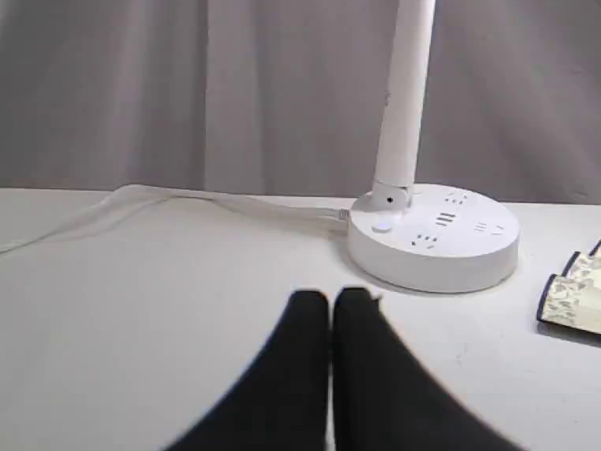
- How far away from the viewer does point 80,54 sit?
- Estimated at 1413 millimeters.
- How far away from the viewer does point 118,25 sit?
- Estimated at 1387 millimeters.
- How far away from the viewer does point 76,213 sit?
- Estimated at 680 millimeters.
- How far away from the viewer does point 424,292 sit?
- Estimated at 564 millimeters.
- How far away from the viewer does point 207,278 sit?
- Estimated at 580 millimeters.
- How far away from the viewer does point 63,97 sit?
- Estimated at 1446 millimeters.
